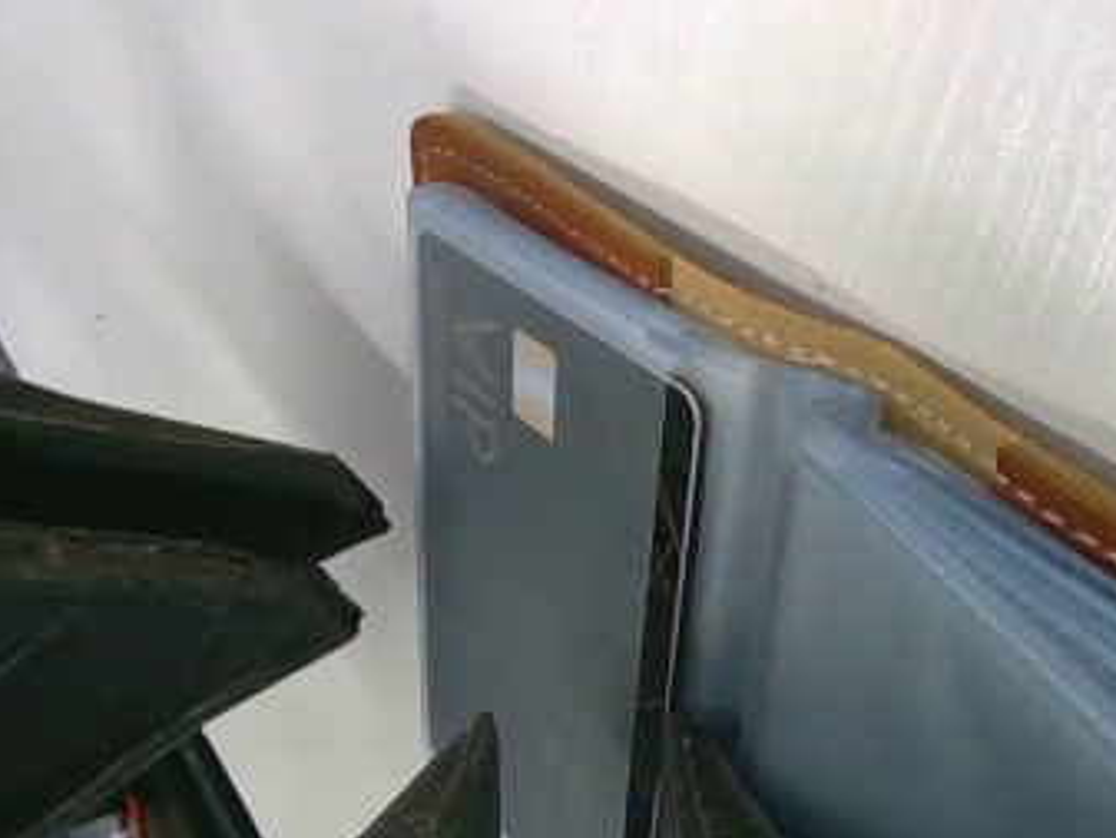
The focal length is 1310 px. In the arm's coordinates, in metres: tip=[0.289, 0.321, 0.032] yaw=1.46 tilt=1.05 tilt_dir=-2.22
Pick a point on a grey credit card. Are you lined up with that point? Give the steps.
Grey credit card: pixel (554, 445)
Going straight down, the gripper lands at: (624, 743)
Error right in the picture ~ -0.010 m
Error up in the picture ~ 0.033 m
Picture right, in the arm's axes = (cos(yaw), sin(yaw)) = (cos(1.46), sin(1.46)) = (0.111, 0.994)
Picture up, in the arm's axes = (-sin(yaw), cos(yaw)) = (-0.994, 0.111)
Move = error right * picture right + error up * picture up = -0.010 * (0.111, 0.994) + 0.033 * (-0.994, 0.111) = (-0.034, -0.006) m
Target = tip + move = (0.289, 0.321) + (-0.034, -0.006) = (0.255, 0.315) m
Length of the move = sqrt((-0.034)**2 + (-0.006)**2) = 0.035 m
Lined up (within 0.02 m)? 0.035 >= 0.02, so no
